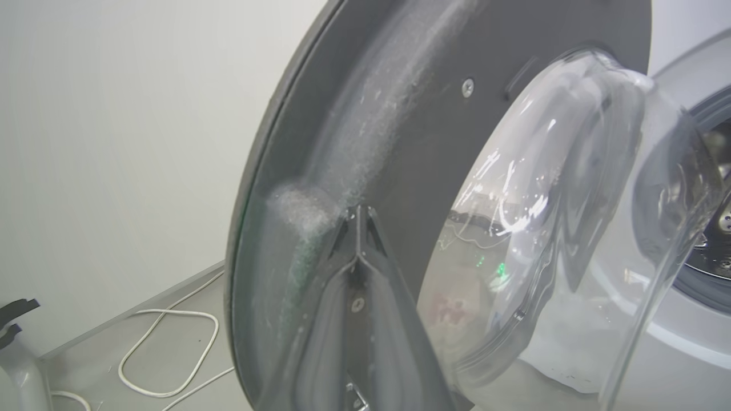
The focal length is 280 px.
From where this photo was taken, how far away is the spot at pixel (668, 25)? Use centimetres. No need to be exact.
30

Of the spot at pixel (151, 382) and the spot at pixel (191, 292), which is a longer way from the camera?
spot at pixel (191, 292)

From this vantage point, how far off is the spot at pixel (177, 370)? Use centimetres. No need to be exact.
64

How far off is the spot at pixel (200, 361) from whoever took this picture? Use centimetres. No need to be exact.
66

